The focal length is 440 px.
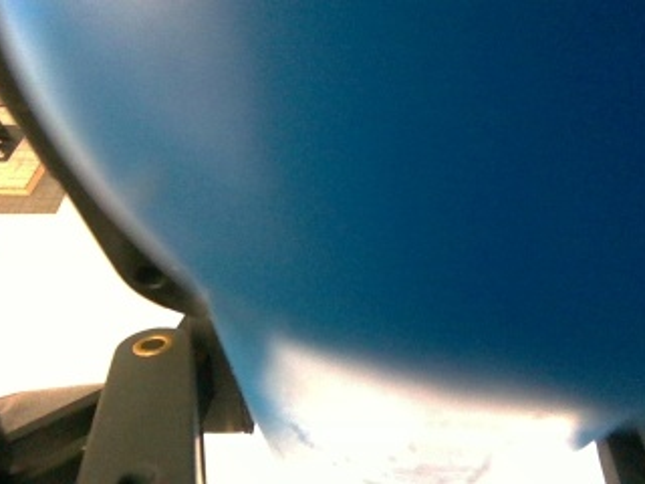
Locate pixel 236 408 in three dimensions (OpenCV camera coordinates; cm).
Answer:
(-1.5, 3.0, 8.0)

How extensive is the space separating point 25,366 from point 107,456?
1.049 meters

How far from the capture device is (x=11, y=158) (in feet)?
4.069

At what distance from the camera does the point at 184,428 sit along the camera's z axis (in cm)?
6.2

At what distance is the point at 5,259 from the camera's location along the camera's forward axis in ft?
3.506

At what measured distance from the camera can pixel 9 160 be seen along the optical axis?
1236 millimetres

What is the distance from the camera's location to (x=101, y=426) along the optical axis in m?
0.062

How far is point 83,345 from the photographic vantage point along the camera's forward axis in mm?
936

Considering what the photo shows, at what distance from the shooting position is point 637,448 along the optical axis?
6.0 cm

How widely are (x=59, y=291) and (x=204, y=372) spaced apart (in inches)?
43.74

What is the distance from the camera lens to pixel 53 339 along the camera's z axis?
944mm

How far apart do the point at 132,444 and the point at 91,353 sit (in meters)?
0.998

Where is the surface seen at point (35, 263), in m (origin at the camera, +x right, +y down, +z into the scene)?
(-0.685, 0.051, 1.066)

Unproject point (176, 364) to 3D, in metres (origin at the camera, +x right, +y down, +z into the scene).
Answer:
(-0.024, 0.020, 0.074)

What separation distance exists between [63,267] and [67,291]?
0.076m

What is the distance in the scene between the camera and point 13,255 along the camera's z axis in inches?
42.43
